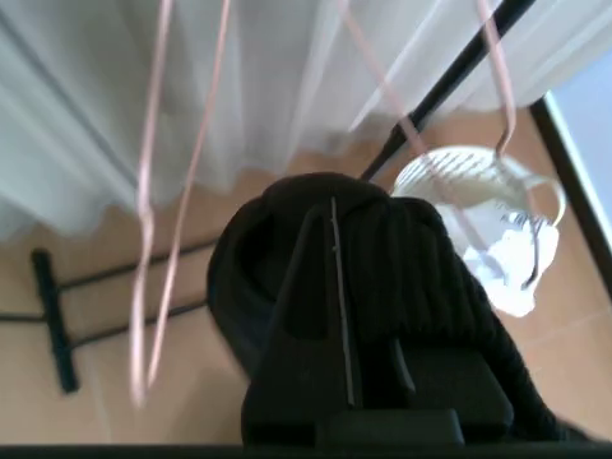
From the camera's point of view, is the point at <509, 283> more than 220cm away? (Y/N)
N
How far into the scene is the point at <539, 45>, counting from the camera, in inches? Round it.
Around 42in.
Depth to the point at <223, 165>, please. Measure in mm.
About 1107mm.
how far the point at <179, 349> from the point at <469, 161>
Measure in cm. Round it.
Straight line: 99cm.
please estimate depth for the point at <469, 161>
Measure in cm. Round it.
118cm, roughly.
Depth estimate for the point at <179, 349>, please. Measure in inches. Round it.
47in or so.
